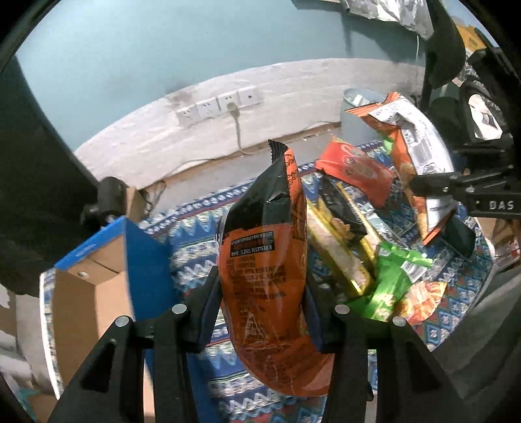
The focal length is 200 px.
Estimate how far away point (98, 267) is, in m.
0.27
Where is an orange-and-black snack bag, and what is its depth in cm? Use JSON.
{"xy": [261, 237], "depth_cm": 9.1}
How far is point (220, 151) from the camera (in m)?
0.89
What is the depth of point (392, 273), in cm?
18.4
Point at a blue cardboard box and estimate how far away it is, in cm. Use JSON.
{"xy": [118, 273], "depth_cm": 30.5}
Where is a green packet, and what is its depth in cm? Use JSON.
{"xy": [399, 267], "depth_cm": 18.4}
